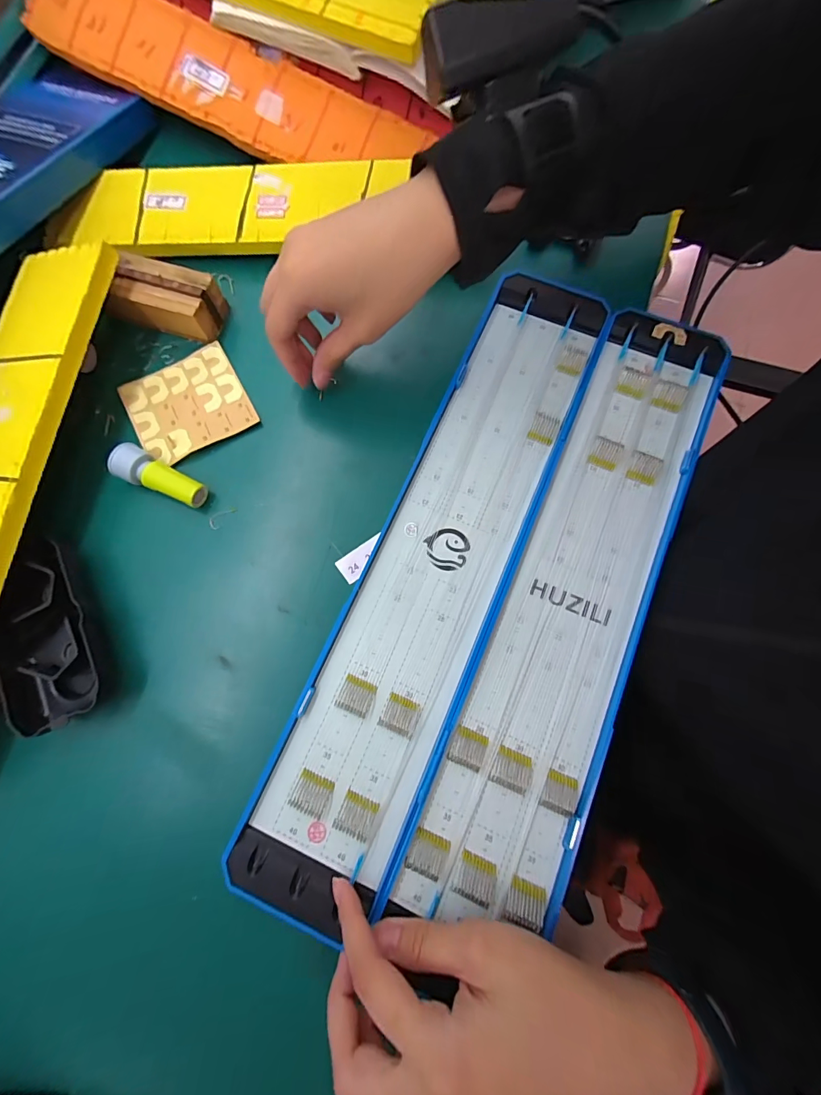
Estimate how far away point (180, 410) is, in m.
0.29
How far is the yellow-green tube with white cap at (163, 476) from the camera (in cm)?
27.2
